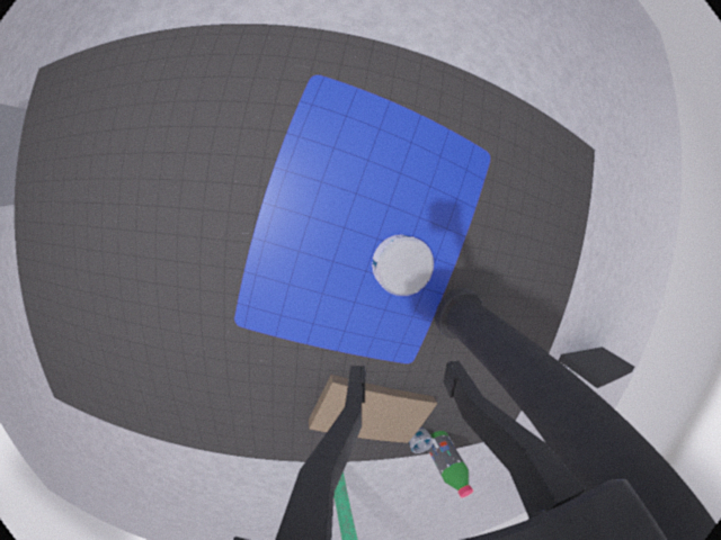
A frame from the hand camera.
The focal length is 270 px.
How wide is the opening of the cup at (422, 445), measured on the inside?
Approximately 4.6 centimeters
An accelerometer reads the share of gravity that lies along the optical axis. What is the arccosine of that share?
Approximately 18°
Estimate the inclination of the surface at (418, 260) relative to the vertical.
Approximately 90°
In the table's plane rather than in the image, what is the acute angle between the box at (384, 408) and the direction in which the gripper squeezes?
Approximately 25°
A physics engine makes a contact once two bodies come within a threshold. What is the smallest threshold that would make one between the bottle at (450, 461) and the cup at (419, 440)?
Approximately 1.2 centimeters
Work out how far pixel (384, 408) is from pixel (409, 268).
Approximately 26.7 centimeters
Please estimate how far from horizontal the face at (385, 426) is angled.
Approximately 0°
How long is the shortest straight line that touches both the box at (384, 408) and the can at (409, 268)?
Approximately 17.5 centimeters
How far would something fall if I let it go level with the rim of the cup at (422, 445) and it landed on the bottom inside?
Approximately 3.5 centimeters
